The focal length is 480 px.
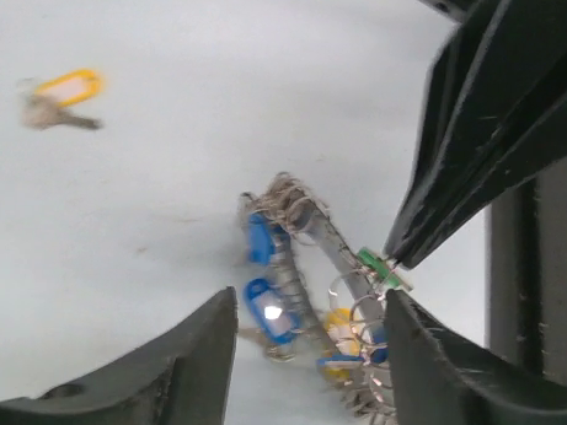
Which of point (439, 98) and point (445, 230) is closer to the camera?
point (445, 230)

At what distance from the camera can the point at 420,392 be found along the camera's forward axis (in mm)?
95

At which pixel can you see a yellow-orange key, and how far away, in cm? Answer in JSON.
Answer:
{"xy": [62, 98], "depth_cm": 37.3}

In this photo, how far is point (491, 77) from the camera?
0.125 meters

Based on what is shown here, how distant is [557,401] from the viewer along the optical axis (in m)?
0.063

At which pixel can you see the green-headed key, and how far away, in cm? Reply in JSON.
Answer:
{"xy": [381, 268], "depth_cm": 19.2}

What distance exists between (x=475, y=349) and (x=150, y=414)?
0.207 ft

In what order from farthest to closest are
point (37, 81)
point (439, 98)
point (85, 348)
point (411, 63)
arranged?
point (411, 63) > point (37, 81) > point (85, 348) > point (439, 98)

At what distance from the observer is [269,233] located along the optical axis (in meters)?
0.242

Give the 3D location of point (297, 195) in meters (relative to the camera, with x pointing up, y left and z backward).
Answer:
(0.008, -0.007, -0.229)

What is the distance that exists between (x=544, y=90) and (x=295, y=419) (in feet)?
0.821

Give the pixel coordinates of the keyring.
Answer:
(273, 311)

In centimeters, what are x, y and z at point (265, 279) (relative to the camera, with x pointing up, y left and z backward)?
(-4.6, 1.2, -33.1)

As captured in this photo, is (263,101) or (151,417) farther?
(263,101)

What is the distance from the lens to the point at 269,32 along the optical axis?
416 millimetres

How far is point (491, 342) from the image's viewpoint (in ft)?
1.091

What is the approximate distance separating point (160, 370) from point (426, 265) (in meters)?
0.295

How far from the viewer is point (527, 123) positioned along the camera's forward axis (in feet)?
0.421

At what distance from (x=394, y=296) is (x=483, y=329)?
0.782 ft

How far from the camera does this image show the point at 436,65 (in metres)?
0.182
